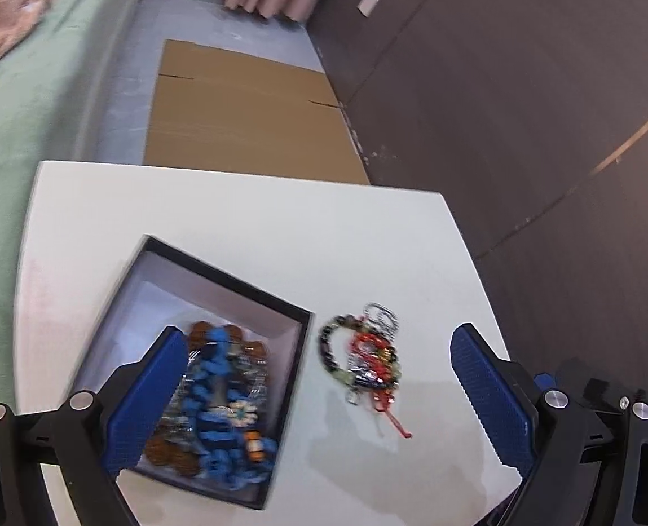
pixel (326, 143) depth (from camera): 111.1cm
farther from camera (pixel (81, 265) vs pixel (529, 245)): pixel (529, 245)
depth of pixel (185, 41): 103.0cm
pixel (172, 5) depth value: 110.8cm
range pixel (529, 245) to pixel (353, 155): 67.9cm
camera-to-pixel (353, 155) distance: 114.3cm
